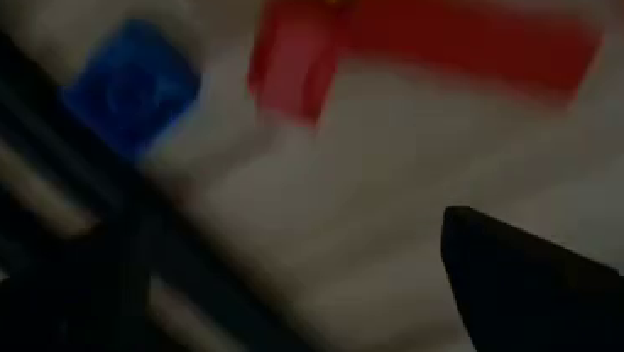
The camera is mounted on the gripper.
Q: What is the true 3D distance from the red bar seen at x=476, y=36 to the surface at x=376, y=259?
a. 15.4 cm
b. 10.7 cm
c. 7.5 cm
d. 22.0 cm
A: b. 10.7 cm
Q: distance camera the red bar seen at x=476, y=36
a. 71.3 cm
b. 16.3 cm
c. 34.1 cm
d. 7.8 cm
A: b. 16.3 cm
Q: Which of the surface at x=83, y=63 or the surface at x=300, y=87 is the shorter distance from the camera?
a. the surface at x=300, y=87
b. the surface at x=83, y=63
A: a. the surface at x=300, y=87
